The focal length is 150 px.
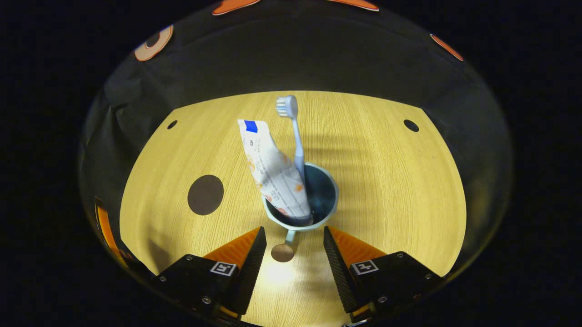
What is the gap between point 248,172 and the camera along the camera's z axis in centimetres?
27.4

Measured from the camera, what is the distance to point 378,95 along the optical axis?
34.1 cm

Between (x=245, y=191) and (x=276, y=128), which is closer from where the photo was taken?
(x=245, y=191)

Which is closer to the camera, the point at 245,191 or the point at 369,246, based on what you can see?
the point at 369,246

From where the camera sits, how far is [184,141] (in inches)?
13.40

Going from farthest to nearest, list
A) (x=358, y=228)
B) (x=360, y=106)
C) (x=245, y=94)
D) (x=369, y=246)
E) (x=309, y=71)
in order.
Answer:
1. (x=245, y=94)
2. (x=360, y=106)
3. (x=309, y=71)
4. (x=358, y=228)
5. (x=369, y=246)

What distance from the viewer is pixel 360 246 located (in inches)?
3.72

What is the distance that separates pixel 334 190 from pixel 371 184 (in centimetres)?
14.4

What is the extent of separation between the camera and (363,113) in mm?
336

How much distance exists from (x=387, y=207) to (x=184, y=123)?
634mm

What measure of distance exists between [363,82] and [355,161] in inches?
10.86

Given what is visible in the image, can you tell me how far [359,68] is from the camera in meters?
0.26

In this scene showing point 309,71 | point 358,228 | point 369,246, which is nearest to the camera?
point 369,246

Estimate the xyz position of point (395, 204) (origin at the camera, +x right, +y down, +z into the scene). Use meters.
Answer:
(0.195, 0.079, 0.216)

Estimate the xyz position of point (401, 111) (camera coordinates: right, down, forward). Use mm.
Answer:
(359, -212, 341)

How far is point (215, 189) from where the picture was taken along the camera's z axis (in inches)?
10.22

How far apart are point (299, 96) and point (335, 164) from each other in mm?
268

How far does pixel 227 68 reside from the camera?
294 millimetres

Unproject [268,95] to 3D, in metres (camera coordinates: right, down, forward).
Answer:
(-0.072, -0.255, 0.399)

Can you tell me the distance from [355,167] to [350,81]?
28.5 centimetres

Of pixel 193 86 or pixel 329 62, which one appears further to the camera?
pixel 193 86

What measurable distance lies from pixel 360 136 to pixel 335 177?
0.432ft

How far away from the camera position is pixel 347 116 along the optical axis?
331mm
